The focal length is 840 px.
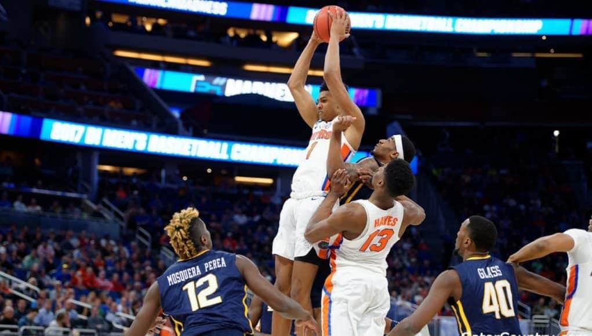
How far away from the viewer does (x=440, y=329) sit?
10.0 meters

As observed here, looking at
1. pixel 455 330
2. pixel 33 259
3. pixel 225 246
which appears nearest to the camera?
pixel 455 330

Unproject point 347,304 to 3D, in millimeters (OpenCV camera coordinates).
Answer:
(404, 1069, 6613)

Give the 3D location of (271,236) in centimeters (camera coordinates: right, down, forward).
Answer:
(-81, 229, 2817)

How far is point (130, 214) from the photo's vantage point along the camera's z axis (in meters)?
26.8

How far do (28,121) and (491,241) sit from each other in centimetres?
2460

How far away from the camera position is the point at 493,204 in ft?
112

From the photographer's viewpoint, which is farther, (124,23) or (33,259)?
(124,23)

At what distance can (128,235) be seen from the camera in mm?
25938

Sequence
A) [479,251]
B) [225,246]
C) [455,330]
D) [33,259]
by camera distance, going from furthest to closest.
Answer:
[225,246] → [33,259] → [455,330] → [479,251]

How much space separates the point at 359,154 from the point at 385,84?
9646 millimetres

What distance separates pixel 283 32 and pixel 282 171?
9.79 m

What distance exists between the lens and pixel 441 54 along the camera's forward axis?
42875 mm

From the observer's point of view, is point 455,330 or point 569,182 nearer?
point 455,330

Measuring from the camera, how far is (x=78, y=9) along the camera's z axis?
35.8 metres

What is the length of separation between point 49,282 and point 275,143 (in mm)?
16968

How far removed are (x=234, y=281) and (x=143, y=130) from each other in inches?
1033

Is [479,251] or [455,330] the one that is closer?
[479,251]

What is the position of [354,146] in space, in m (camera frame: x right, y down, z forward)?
(0.51, -0.19, 7.37)

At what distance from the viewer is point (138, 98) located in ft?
114

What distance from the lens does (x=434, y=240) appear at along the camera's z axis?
33219 millimetres

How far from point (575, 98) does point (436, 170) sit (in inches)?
375

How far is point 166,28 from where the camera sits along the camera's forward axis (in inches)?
1561
